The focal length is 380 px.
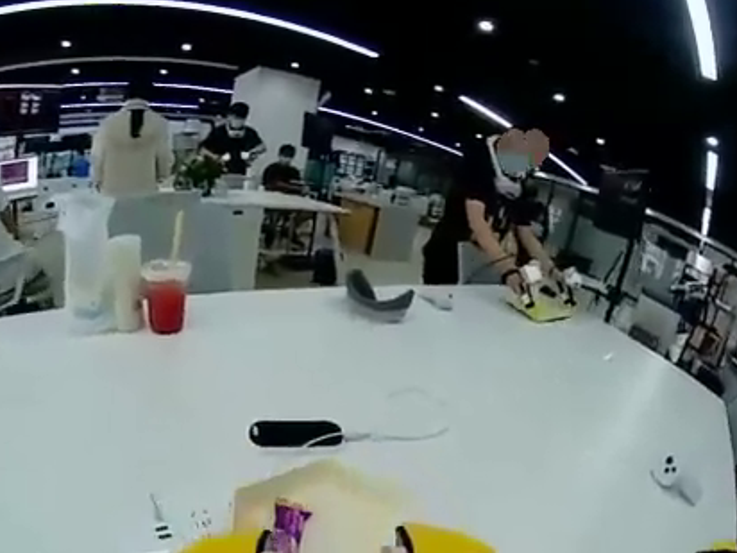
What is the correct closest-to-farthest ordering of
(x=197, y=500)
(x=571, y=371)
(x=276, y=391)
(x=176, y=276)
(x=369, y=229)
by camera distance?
1. (x=197, y=500)
2. (x=276, y=391)
3. (x=176, y=276)
4. (x=571, y=371)
5. (x=369, y=229)

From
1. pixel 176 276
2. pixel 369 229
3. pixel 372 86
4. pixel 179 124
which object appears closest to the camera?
pixel 176 276

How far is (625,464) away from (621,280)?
154.1 cm

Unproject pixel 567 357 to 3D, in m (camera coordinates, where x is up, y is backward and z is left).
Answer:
(-0.204, -0.971, -0.584)

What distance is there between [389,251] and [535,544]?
4580mm

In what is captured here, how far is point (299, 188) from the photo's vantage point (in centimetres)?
386.0

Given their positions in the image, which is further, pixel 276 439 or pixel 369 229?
pixel 369 229

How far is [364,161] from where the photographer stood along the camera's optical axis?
5.993 m

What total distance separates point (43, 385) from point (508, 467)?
2.284 ft

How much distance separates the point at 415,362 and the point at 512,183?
1114mm

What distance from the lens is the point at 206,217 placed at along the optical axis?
1348mm

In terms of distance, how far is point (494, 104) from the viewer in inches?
190.60

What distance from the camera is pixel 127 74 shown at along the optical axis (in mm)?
4378

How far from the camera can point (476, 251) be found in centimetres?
150.9

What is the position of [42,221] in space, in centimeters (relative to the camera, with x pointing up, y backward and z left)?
(43.6, -155.1, 181.6)

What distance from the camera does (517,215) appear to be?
1.619 m

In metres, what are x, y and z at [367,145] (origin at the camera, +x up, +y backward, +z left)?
(2.150, -5.944, -0.026)

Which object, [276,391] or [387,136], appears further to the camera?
[387,136]

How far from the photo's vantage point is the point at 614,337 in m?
1.362

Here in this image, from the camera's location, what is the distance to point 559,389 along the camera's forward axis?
75.4 cm

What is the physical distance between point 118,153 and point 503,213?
2.011 metres

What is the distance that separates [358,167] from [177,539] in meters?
6.105

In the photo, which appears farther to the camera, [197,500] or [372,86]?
[372,86]
